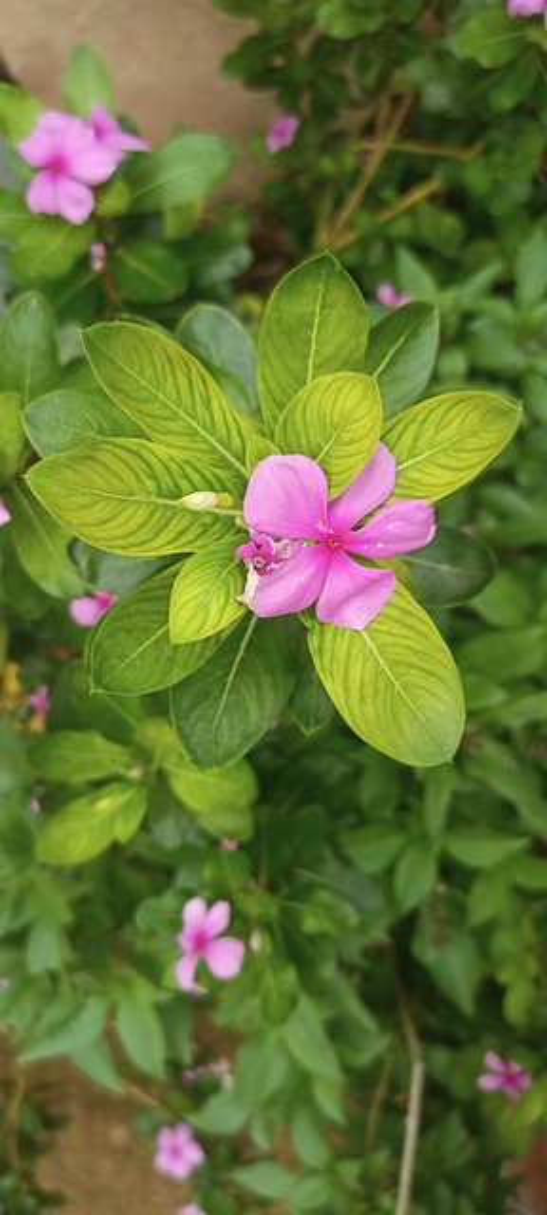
Operator: To pick up the light green leaf seen at (128, 498), how wide is it across? Roughly is fine.
Robot: 3cm
Operator: Can the hand, opened 2cm, get around the pink flower seen at (325, 540)?
Robot: No
Operator: Pick the larger object: the light green leaf seen at (128, 498) or the pink petal seen at (394, 530).
Robot: The light green leaf
Operator: Please give distance of the yellow-green leaf seen at (394, 682) from the rosette of leaves seen at (207, 532). Roughly is fine.
Robot: 7cm
Operator: For a 6cm opening, is the rosette of leaves seen at (207, 532) narrow enough?
Robot: No
Operator: How long would the yellow-green leaf seen at (394, 682) be if I held it up to a ruler? Roughly is fine.
Robot: 5cm
